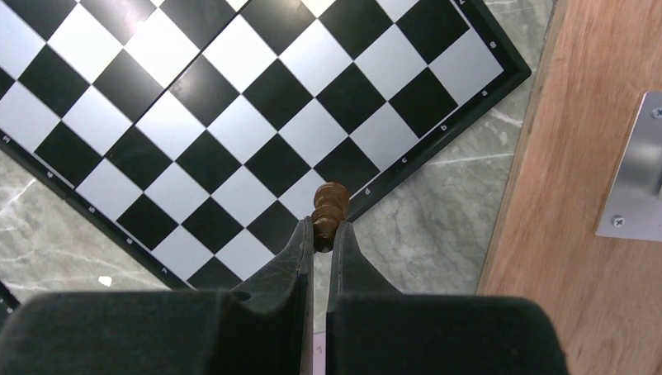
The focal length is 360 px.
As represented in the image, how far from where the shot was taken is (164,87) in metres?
0.218

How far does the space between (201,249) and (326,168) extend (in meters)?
0.105

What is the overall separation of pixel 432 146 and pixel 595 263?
156 millimetres

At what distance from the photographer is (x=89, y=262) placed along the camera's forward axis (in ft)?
0.909

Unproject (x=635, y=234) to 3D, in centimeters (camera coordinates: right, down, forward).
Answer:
(21.4, 3.3, 24.3)

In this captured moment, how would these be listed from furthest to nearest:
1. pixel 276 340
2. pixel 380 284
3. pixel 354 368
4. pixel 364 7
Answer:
pixel 364 7, pixel 380 284, pixel 276 340, pixel 354 368

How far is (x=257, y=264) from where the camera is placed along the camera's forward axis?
0.256 metres

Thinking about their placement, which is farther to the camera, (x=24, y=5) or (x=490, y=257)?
(x=490, y=257)

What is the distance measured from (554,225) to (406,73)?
0.494 feet

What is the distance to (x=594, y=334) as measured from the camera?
27.5 centimetres

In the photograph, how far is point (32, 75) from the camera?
21.8 centimetres

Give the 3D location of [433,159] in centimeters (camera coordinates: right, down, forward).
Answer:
(7.1, -1.9, 24.6)

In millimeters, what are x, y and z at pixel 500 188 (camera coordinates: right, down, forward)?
(121, 1, 252)

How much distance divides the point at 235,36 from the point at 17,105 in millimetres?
143

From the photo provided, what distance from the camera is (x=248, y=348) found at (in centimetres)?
4.2

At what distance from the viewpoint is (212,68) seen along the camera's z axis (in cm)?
21.4

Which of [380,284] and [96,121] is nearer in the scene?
[380,284]

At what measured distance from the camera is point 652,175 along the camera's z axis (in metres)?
0.230

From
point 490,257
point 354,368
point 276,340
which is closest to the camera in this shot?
point 354,368

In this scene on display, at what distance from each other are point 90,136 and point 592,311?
0.378m

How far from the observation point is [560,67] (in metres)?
0.212

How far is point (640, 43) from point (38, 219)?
419mm

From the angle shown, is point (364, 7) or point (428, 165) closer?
point (364, 7)
